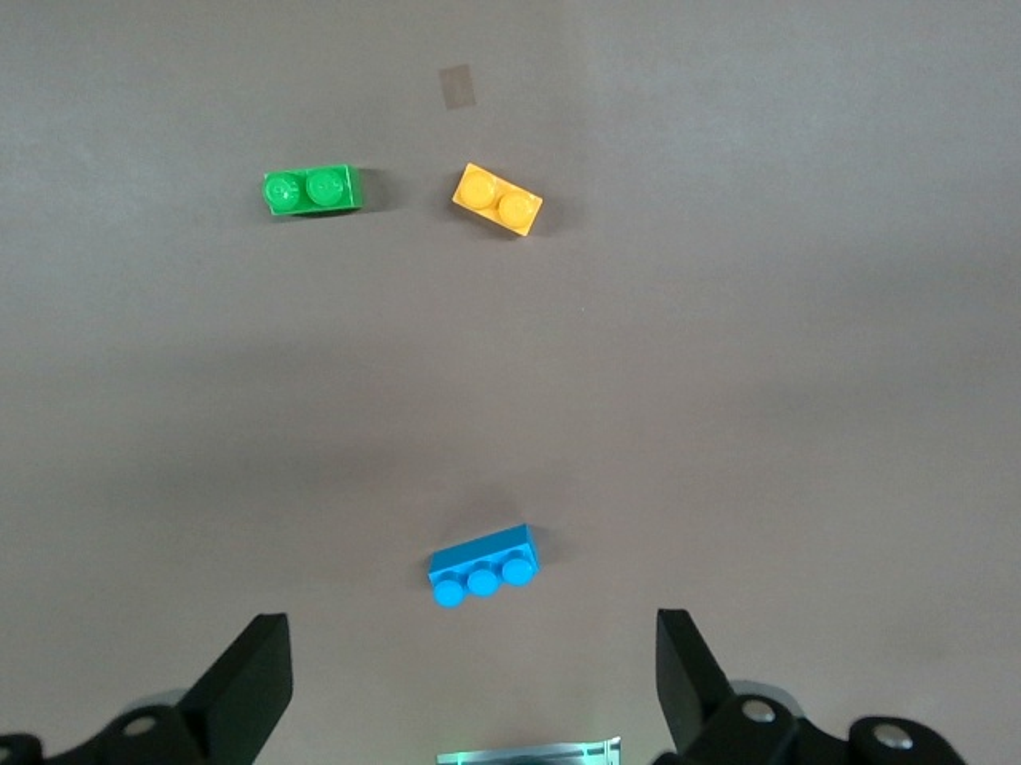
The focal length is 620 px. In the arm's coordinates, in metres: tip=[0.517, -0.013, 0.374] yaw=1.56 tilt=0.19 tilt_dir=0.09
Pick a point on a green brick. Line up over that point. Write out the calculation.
Green brick: pixel (310, 190)
Spot straight below the gripper: (494, 338)
Error right in the picture ≈ -0.128 m
Error up in the picture ≈ 0.123 m
Picture right, in the arm's axes = (cos(yaw), sin(yaw)) = (cos(1.56), sin(1.56)) = (0.011, 1.000)
Picture up, in the arm's axes = (-sin(yaw), cos(yaw)) = (-1.000, 0.011)
Move = error right × picture right + error up × picture up = -0.128 × (0.011, 1.000) + 0.123 × (-1.000, 0.011) = (-0.124, -0.127) m
New position = tip + move = (0.517, -0.013) + (-0.124, -0.127) = (0.393, -0.140) m
Distance to move = √((-0.124)² + (-0.127)²) = 0.177 m
Lined up before moving (within 0.02 m)? 0.177 ≥ 0.02, so no
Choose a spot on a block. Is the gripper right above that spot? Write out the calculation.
Block: pixel (487, 195)
Spot straight below the gripper: (494, 338)
Error right in the picture ≈ 0.000 m
Error up in the picture ≈ 0.117 m
Picture right, in the arm's axes = (cos(yaw), sin(yaw)) = (cos(1.56), sin(1.56)) = (0.011, 1.000)
Picture up, in the arm's axes = (-sin(yaw), cos(yaw)) = (-1.000, 0.011)
Move = error right × picture right + error up × picture up = 0.000 × (0.011, 1.000) + 0.117 × (-1.000, 0.011) = (-0.117, 0.001) m
New position = tip + move = (0.517, -0.013) + (-0.117, 0.001) = (0.400, -0.012) m
Distance to move = √((-0.117)² + 0.001²) = 0.117 m
Lined up (within 0.02 m)? 0.117 ≥ 0.02, so no
